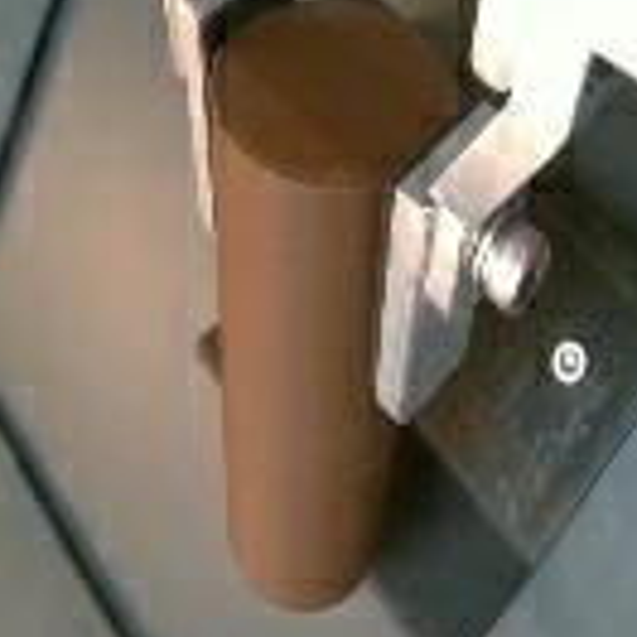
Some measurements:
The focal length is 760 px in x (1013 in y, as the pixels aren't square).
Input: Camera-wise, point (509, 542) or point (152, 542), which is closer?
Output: Point (509, 542)
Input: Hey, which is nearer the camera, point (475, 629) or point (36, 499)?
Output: Point (475, 629)
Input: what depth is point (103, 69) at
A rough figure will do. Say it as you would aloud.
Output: Three hundred thirty-seven millimetres
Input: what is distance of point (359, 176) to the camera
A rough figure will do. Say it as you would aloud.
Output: One hundred twenty-one millimetres
